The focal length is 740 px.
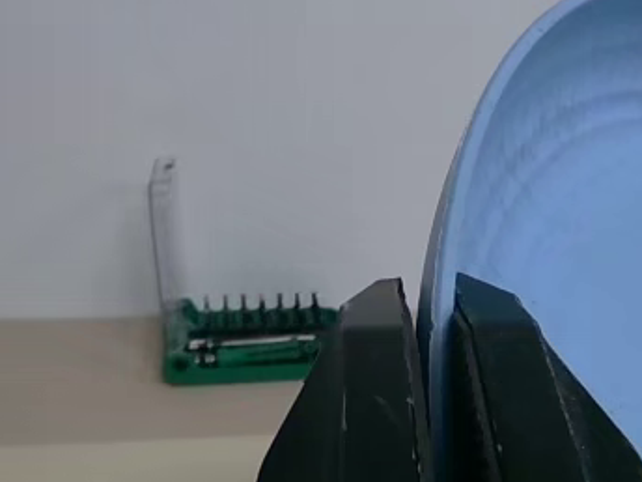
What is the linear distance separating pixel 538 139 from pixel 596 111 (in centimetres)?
2.0

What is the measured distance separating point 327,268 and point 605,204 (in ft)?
1.780

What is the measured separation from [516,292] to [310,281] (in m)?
0.563

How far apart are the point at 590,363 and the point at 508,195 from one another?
0.033 m

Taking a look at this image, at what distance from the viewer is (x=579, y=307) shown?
0.134 m

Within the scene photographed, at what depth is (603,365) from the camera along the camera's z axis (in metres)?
0.131

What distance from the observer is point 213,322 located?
0.631m

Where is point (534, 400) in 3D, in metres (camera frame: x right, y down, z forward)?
(0.020, 0.015, 0.069)

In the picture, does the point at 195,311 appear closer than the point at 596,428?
No

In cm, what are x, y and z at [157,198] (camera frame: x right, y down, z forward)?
(-13.4, -3.5, 61.2)

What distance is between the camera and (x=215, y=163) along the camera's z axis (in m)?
0.642

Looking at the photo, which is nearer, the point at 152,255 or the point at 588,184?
the point at 588,184

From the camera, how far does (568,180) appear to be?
141mm

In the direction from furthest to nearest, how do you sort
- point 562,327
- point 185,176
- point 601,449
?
point 185,176, point 562,327, point 601,449

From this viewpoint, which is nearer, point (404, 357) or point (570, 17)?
point (404, 357)

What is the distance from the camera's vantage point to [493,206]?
0.417ft

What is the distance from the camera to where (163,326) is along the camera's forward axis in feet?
2.030

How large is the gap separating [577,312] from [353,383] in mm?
76

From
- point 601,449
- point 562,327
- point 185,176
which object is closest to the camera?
point 601,449

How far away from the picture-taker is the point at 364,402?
2.72 inches

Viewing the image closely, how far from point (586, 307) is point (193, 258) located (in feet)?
1.840

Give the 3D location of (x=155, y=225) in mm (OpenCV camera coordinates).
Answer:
(-137, -13, 618)

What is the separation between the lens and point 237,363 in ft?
1.912
